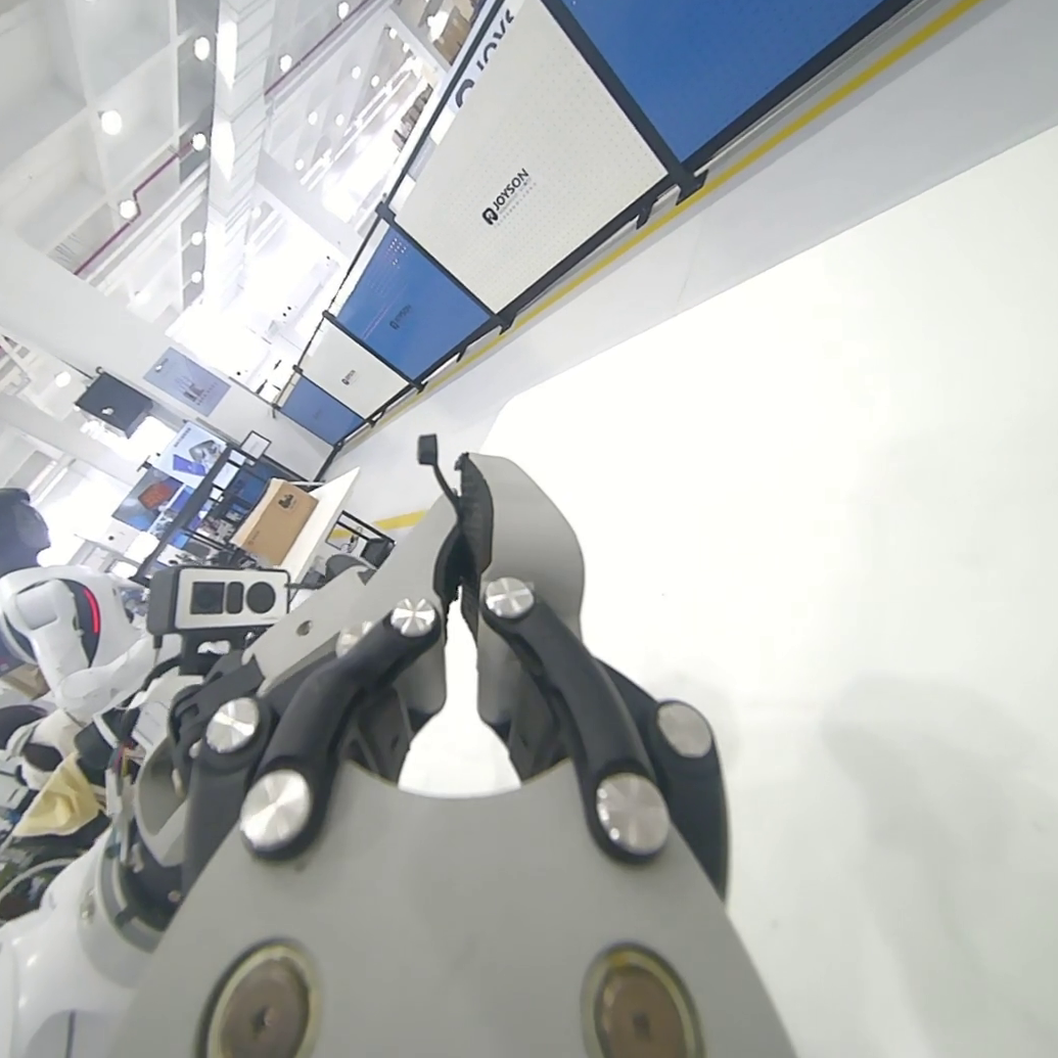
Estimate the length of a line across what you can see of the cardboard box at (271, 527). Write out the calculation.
Physical size ≈ 29.8 cm
Endpoints: (253, 555), (297, 488)
Apparent size = √((297 - 253)² + (555 - 488)²) = 80 px
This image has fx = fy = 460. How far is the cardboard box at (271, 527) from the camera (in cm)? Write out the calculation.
Depth = focal length × physical size / apparent size = 460 × 29.8 / 80 = 171.3 cm
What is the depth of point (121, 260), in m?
4.22
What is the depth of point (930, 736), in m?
0.17
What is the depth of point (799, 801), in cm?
19.5
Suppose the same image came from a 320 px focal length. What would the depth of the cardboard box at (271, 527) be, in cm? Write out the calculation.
Depth = focal length × physical size / apparent size = 320 × 29.8 / 80 = 119.2 cm
